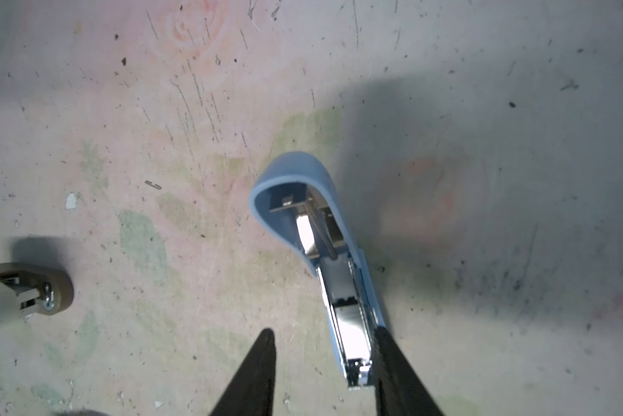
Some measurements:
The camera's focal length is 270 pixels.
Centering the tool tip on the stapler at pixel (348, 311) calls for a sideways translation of 1.4 cm to the right.
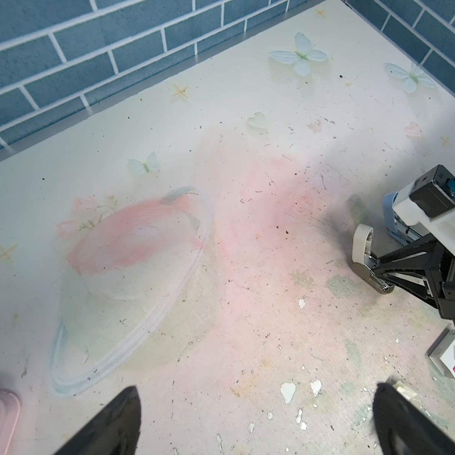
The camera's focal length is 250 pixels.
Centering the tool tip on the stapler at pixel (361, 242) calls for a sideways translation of 14.6 cm to the right.
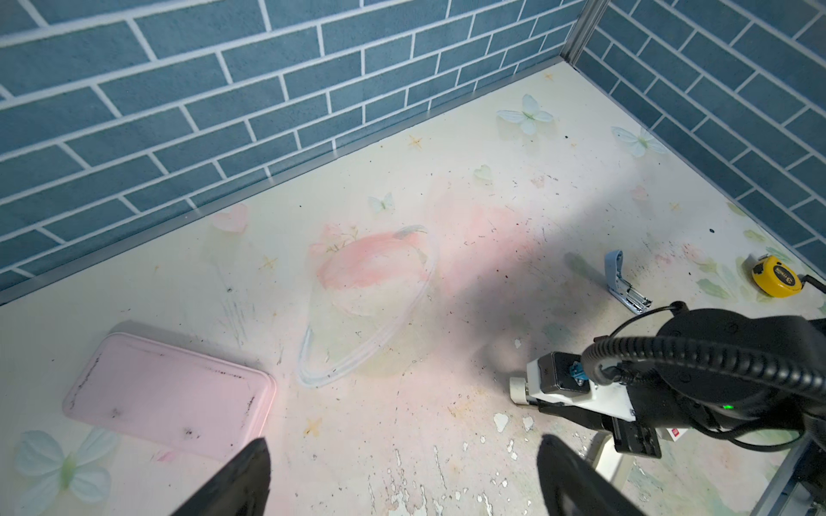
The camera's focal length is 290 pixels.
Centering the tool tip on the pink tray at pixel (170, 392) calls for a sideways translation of 25.3 cm to the left.
